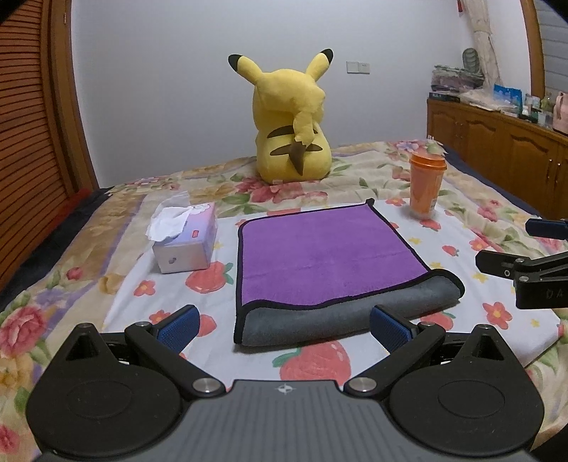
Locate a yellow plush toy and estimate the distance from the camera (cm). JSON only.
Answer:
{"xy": [293, 121], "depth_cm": 68.7}

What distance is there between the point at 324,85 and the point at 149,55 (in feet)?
3.85

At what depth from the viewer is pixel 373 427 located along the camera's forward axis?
44 millimetres

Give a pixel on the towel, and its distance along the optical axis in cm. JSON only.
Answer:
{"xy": [326, 256], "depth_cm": 41.8}

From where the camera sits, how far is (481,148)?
120.6cm

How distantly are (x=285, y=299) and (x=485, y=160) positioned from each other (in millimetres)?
1584

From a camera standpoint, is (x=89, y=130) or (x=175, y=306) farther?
(x=89, y=130)

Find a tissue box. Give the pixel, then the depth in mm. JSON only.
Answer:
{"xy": [186, 242], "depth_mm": 392}

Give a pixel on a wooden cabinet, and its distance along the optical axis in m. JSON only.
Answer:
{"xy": [497, 142], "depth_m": 1.054}

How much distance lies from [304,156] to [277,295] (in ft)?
1.59

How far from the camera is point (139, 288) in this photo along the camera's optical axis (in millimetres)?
378

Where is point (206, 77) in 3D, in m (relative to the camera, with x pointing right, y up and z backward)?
(-0.503, 1.051, -1.347)

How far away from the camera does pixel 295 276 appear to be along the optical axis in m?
0.38

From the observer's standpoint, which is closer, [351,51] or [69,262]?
[69,262]

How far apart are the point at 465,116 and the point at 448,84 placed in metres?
0.32

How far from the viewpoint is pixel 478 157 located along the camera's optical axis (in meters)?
1.25

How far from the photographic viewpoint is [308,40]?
130.7 cm

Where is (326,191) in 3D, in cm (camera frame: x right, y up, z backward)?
(10.5, 14.6, -69.6)

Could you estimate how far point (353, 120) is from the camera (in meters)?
1.65

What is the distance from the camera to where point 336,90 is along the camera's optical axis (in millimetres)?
1517

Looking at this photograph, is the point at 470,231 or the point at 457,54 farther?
the point at 457,54
